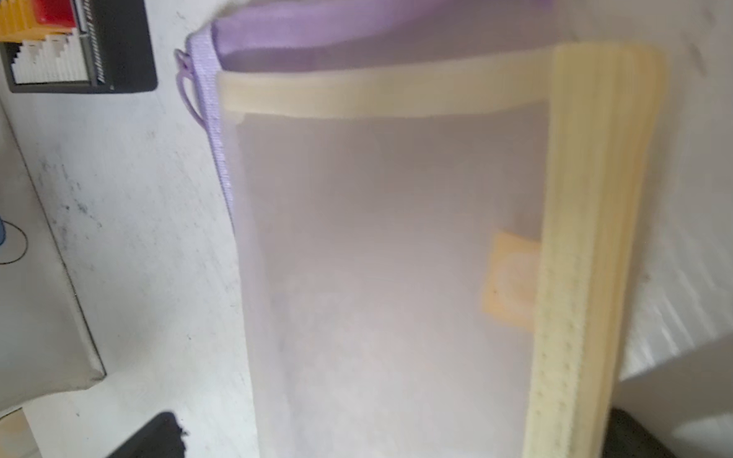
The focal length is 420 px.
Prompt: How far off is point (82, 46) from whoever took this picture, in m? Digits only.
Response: 0.174

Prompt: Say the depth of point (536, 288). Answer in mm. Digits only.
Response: 94

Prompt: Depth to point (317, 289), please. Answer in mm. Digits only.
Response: 137

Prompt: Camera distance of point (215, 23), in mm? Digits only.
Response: 126

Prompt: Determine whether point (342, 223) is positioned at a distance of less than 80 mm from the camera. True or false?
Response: false

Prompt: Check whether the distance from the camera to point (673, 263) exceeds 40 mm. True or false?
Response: true

